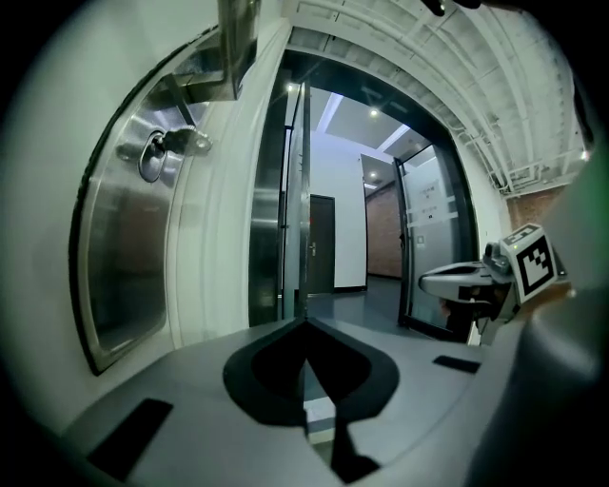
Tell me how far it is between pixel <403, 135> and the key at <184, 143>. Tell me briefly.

About 506.5 cm apart.

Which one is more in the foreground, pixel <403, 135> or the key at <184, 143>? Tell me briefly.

the key at <184, 143>

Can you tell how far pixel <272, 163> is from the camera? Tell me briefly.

44.4 cm, roughly.

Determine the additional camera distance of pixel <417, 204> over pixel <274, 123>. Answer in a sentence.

The gap is 101.5 cm.

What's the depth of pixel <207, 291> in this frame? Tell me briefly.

12.5 cm or so.

